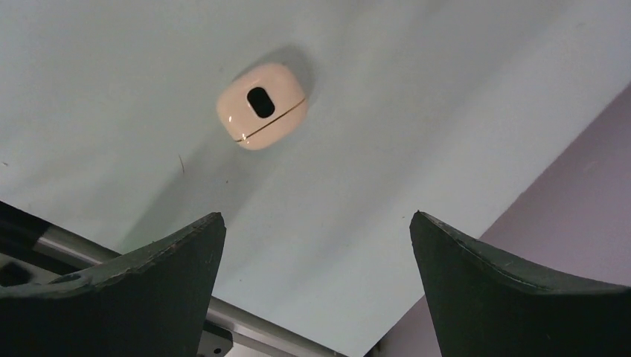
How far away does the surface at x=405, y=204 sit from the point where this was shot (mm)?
The surface at x=405, y=204 sits about 286 mm away.
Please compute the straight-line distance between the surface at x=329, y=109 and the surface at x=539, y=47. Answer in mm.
Roughly 187 mm in a straight line.
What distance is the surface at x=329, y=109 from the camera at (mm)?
It's 227 mm away.
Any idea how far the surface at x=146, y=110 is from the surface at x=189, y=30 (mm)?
I'd say 54 mm.
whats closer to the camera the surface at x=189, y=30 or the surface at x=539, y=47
Looks like the surface at x=189, y=30.
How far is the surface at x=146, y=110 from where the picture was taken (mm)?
About 191 mm from the camera.
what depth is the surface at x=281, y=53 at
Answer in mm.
I'd estimate 201 mm.
